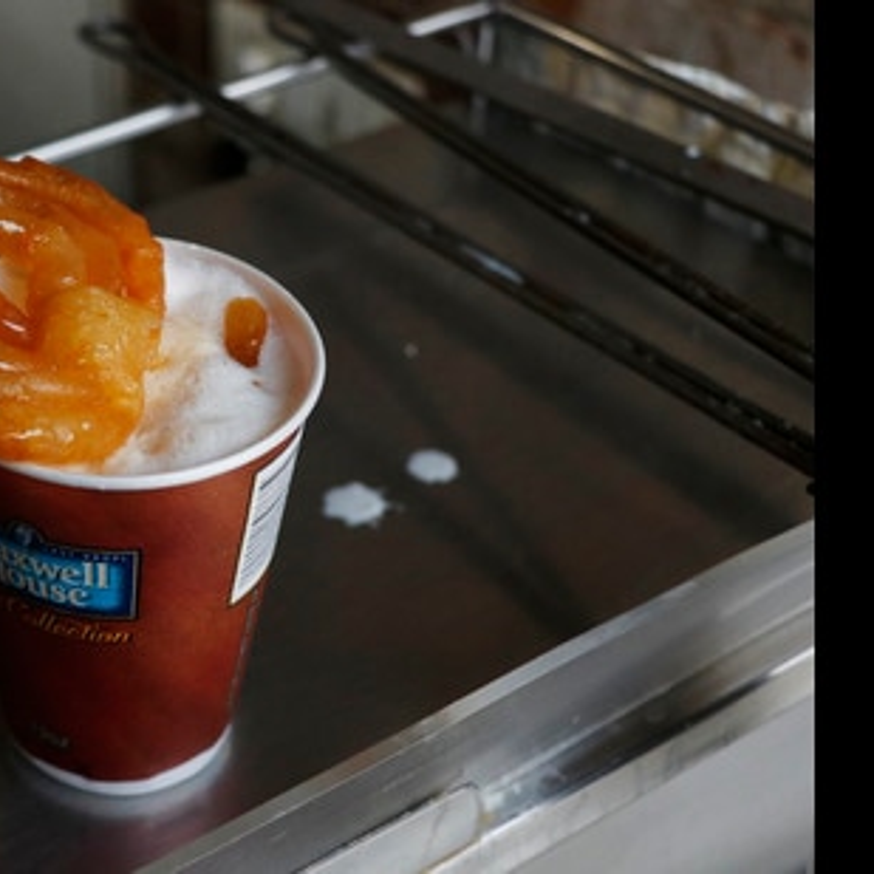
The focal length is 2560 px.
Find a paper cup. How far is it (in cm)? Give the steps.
Location: (131, 586)
Opposite edges: (41, 767), (278, 287)
Size in the image = √((278 - 41)² + (767 - 287)²) = 535 px
True size ≈ 10.7 cm
Depth = focal length · true size / size in the image = 2560 · 10.7 / 535 = 51.2 cm
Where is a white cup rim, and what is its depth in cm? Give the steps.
Location: (236, 456)
Opposite edges: (97, 490), (306, 312)
Size in the image = √((306 - 97)² + (490 - 312)²) = 275 px
True size ≈ 5.5 cm
Depth = focal length · true size / size in the image = 2560 · 5.5 / 275 = 51.2 cm
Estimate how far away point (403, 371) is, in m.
0.68
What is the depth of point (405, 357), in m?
0.69
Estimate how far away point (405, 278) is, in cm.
72.2
